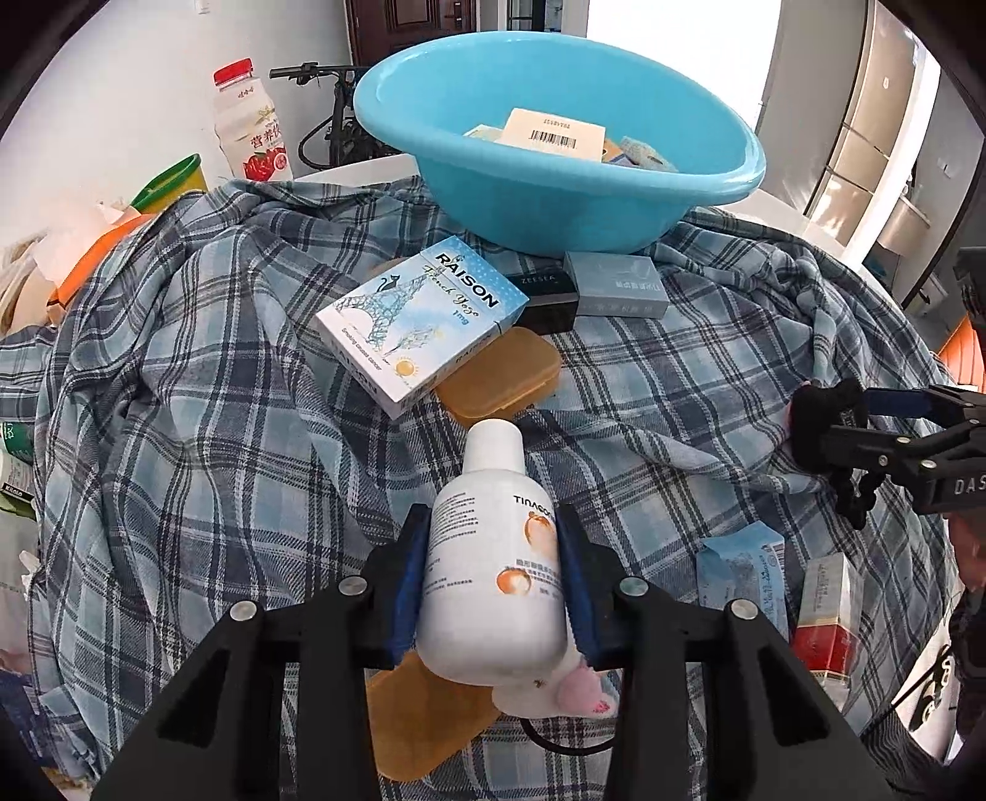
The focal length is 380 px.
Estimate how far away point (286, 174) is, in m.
0.295
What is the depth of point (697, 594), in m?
0.145
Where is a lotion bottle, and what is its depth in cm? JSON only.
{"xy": [491, 621], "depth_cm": 7.5}
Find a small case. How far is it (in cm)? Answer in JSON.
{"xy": [518, 368], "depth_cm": 18.3}
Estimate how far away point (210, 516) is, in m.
0.138
